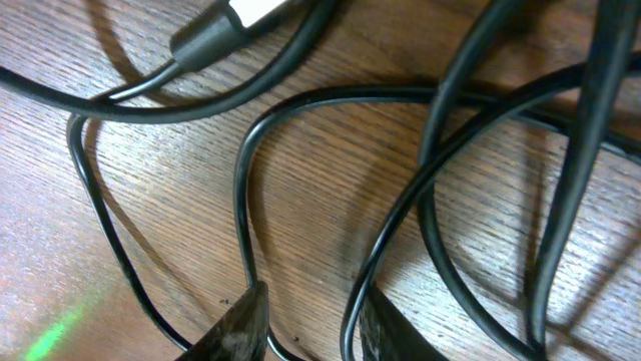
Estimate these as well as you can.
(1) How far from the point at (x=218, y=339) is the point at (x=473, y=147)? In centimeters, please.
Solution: 6.3
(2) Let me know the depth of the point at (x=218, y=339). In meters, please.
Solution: 0.061
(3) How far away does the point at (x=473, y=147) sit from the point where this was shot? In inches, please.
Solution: 2.7
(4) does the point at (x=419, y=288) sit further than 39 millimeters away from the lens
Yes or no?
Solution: yes
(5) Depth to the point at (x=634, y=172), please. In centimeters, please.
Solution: 6.1
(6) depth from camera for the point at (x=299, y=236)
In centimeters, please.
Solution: 9.3
